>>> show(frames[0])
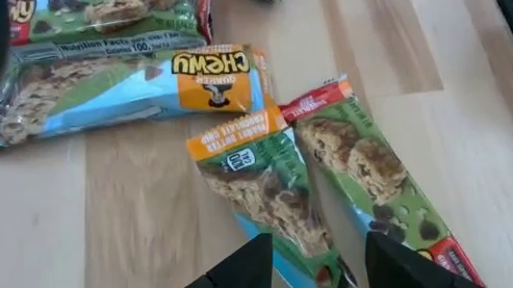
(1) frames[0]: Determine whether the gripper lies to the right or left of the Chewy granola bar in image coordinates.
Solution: left
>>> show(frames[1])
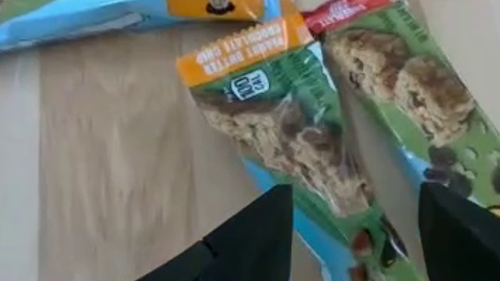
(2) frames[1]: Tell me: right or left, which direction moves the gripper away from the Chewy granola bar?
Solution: left
